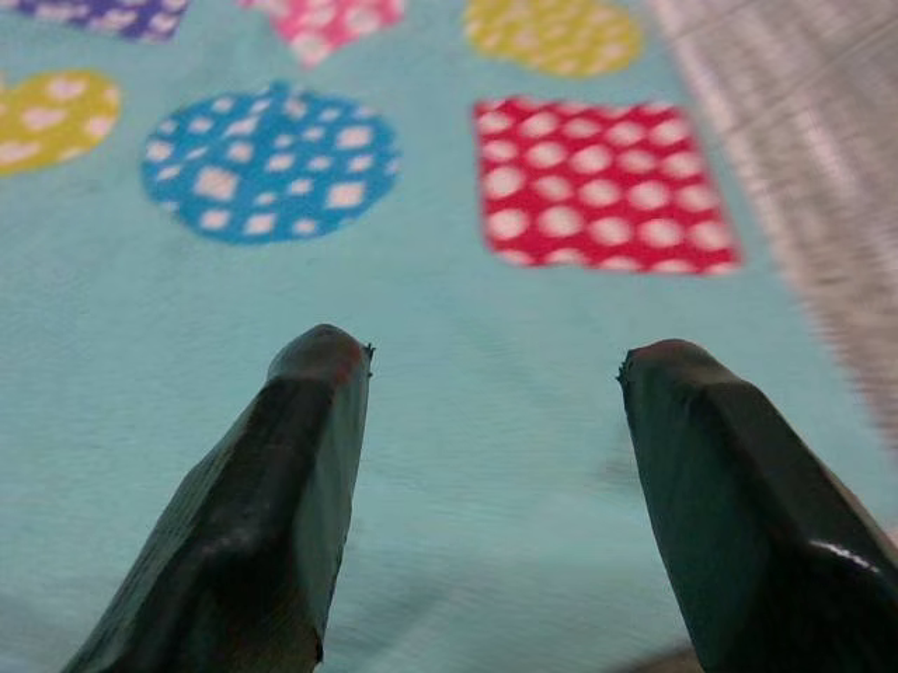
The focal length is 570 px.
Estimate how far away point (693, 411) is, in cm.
7.4
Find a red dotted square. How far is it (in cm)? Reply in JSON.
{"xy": [591, 185], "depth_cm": 31.5}
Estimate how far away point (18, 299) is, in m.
0.230
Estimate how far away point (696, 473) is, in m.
0.072
